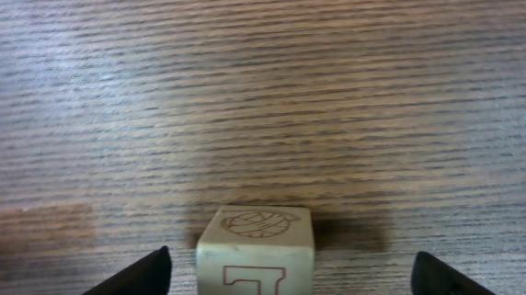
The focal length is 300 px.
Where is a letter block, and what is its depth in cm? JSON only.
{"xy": [256, 243], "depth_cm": 7.8}
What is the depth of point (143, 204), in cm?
10.4
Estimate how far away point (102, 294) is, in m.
0.065
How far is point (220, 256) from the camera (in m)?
0.077
